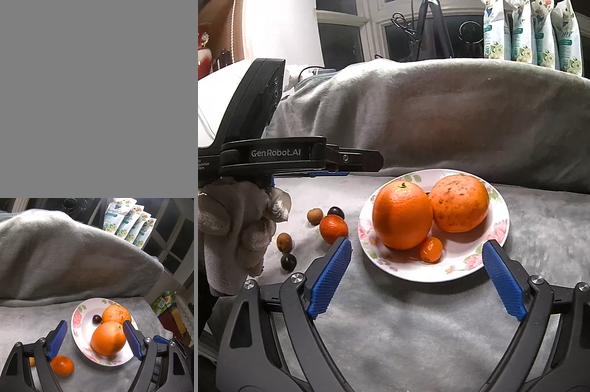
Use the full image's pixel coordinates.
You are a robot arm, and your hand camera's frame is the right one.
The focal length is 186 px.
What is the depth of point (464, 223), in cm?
18.4
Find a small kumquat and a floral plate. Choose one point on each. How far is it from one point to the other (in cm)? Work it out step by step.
Small kumquat: at (430, 249), depth ≈ 18.5 cm
Floral plate: at (500, 211), depth ≈ 20.1 cm
Offset in the image plane ≈ 9.1 cm
Depth offset = 20.1 - 18.5 = 1.6 cm
Distance = √(offset in the image plane² + depth offset²) = √(9.1² + 1.6²) = 9.2 cm
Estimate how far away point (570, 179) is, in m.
0.226
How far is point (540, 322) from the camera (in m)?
0.043
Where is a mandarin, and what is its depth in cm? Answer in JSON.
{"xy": [333, 228], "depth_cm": 21.2}
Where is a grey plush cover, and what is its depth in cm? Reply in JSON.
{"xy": [550, 241], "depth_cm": 17.9}
